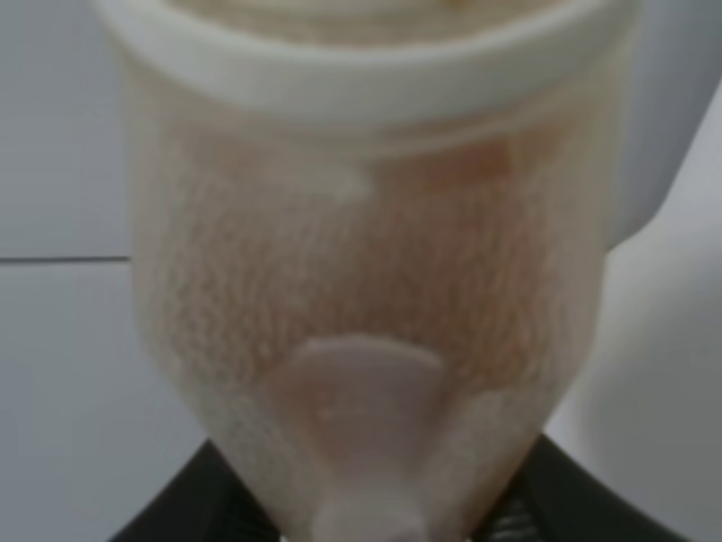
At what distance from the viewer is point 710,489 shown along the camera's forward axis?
232 millimetres

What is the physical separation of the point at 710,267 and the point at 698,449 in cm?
6.3

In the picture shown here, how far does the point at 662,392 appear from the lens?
251 millimetres

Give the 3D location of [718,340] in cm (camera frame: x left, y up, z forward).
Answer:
(-11.8, -2.4, 22.8)

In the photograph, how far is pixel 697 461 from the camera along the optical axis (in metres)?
0.237

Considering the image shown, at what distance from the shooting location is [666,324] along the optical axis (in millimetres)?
248

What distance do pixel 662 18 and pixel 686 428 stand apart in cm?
14.0

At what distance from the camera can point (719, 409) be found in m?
0.228

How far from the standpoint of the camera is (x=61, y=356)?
27.0 centimetres

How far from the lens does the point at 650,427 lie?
256 mm

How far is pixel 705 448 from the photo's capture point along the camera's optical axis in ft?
0.767

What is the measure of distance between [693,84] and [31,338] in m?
0.258

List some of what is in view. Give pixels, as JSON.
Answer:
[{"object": "tilted bottle", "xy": [361, 283]}]

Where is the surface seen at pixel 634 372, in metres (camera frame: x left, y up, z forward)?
(-0.103, -0.040, 0.261)
